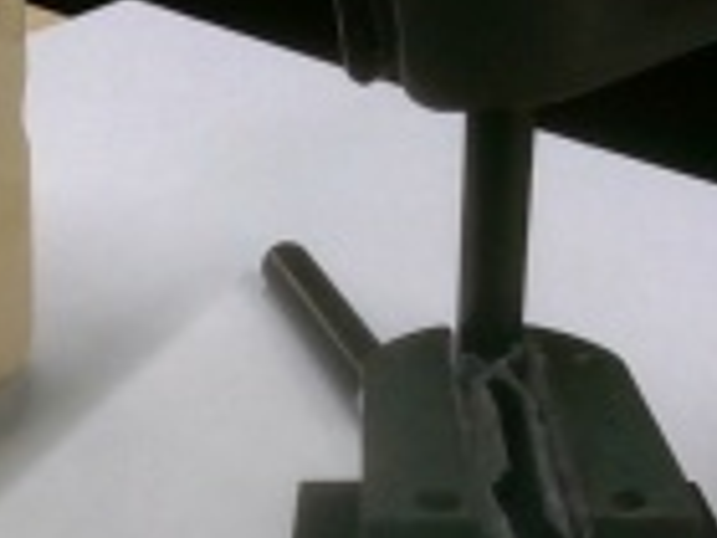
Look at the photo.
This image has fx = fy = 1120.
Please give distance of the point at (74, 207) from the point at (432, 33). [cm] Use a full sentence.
As the crow flies, the point at (74, 207) to the point at (432, 33) is 32.8 centimeters.
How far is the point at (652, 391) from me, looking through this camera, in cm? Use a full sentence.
The range from the camera to the point at (652, 391) is 34.3 centimeters.
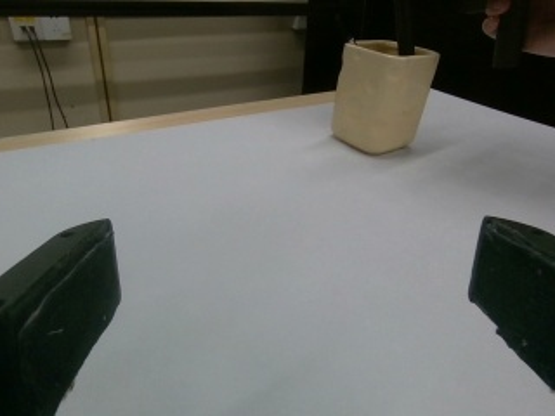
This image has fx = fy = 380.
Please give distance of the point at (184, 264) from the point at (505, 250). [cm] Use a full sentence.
As the crow flies, the point at (184, 264) to the point at (505, 250) is 20.6 centimeters.
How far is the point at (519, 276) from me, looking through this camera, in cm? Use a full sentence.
The range from the camera to the point at (519, 276) is 8.3 centimeters.
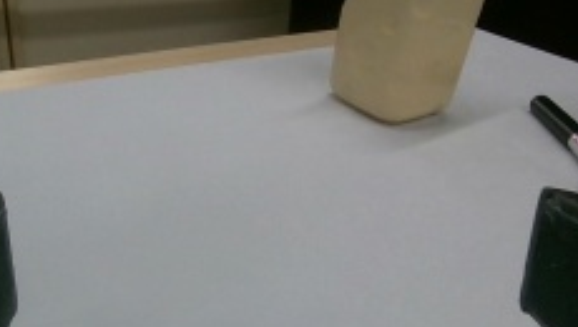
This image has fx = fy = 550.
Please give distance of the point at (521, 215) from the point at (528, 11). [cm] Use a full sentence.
As the crow flies, the point at (521, 215) to the point at (528, 11) is 90.9 centimeters.
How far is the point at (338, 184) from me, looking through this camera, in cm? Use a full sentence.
The range from the camera to the point at (338, 184) is 35.2 centimeters.
